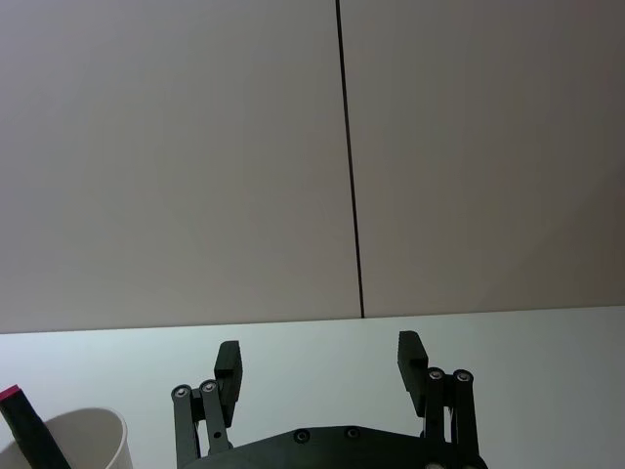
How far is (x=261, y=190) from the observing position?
1.600 ft

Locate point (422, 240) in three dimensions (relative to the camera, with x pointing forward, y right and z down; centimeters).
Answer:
(48.6, 14.1, 0.8)

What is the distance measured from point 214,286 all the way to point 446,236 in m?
0.326

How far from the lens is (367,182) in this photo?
0.465 meters

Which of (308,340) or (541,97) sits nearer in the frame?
(541,97)

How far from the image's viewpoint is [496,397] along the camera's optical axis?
1.277ft

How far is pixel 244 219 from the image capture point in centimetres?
50.7

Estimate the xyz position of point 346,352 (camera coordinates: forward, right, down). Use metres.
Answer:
(0.484, 0.045, 0.148)

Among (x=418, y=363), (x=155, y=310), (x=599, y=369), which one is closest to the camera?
(x=418, y=363)

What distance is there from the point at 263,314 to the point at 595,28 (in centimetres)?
50.5

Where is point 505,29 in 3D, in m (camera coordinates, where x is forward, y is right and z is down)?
(0.380, 0.194, -0.205)

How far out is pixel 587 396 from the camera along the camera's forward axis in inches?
14.79

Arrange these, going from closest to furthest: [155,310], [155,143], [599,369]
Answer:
1. [599,369]
2. [155,143]
3. [155,310]

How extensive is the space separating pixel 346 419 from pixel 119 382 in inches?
11.75

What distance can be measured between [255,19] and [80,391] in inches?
19.53

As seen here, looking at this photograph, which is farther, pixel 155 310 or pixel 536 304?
pixel 155 310

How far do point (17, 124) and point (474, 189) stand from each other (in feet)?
1.905

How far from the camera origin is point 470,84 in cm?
40.5

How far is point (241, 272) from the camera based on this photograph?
21.26 inches

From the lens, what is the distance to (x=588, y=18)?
366mm

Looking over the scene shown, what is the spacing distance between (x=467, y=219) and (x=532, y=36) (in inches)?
7.90

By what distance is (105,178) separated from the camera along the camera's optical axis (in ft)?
1.671

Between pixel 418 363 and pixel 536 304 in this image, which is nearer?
pixel 418 363
